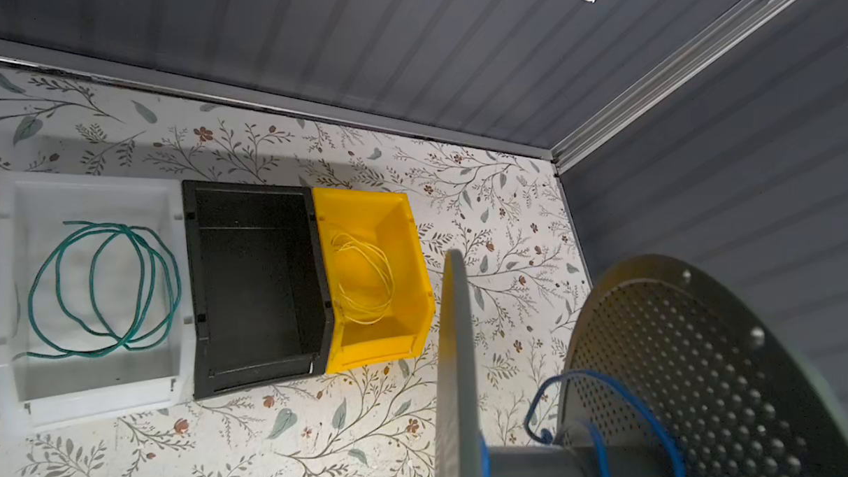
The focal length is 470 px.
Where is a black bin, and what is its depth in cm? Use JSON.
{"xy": [255, 254], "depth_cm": 52.1}
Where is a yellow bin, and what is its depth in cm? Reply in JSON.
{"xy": [372, 217], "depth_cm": 58.6}
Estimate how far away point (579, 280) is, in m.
0.841
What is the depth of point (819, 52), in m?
0.637
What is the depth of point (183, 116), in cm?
53.3
